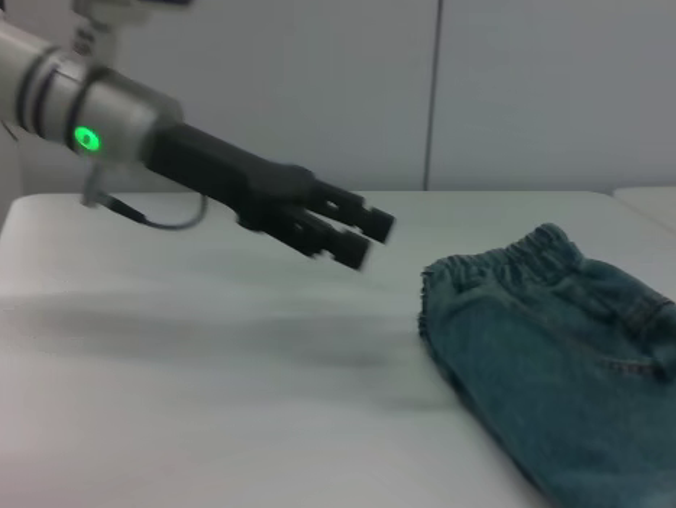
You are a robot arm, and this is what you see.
* **pixel of the waist:** (x=508, y=264)
